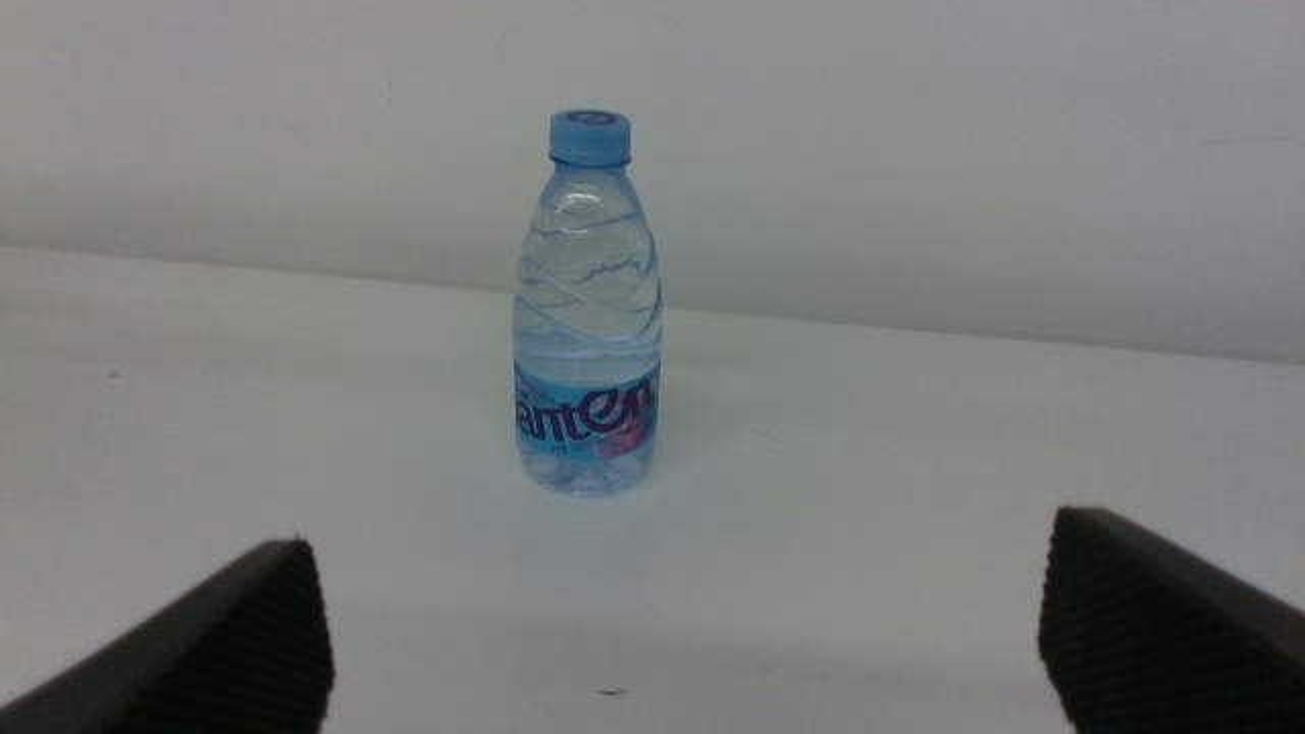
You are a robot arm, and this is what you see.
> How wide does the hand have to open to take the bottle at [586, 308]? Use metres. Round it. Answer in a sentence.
To grasp the bottle at [586, 308], the gripper must open about 0.06m.
